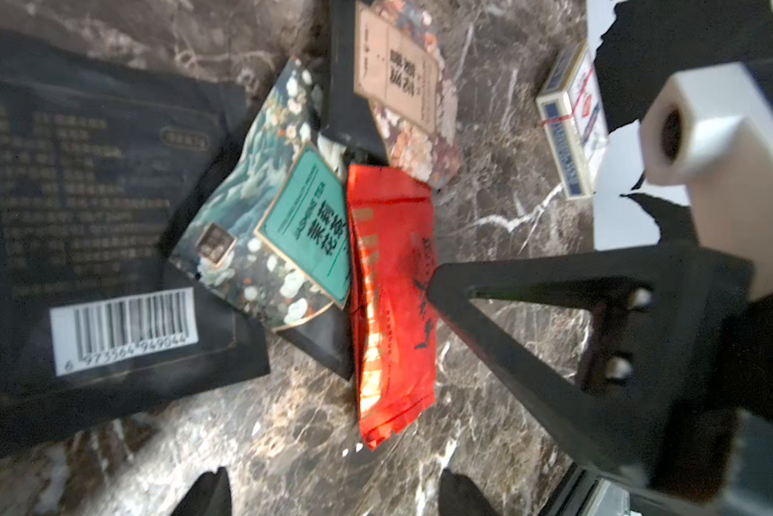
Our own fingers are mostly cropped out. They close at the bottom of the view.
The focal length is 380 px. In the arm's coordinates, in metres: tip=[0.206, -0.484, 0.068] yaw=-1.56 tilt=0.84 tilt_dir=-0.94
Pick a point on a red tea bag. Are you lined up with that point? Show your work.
Red tea bag: at (389, 200)
Spot straight below the gripper: (250, 430)
Gap right in the picture ~ 0.055 m
Gap up in the picture ~ 0.078 m
Picture right, in the arm's axes = (cos(yaw), sin(yaw)) = (cos(-1.56), sin(-1.56)) = (0.011, -1.000)
Picture up, in the arm's axes = (-sin(yaw), cos(yaw)) = (1.000, 0.011)
Move = gap right * picture right + gap up * picture up = 0.055 * (0.011, -1.000) + 0.078 * (1.000, 0.011) = (0.079, -0.054) m
Goal = tip + move = (0.206, -0.484) + (0.079, -0.054) = (0.285, -0.538) m
Distance to move = sqrt(0.079**2 + (-0.054)**2) = 0.096 m
Lined up (within 0.02 m)? 0.096 >= 0.02, so no
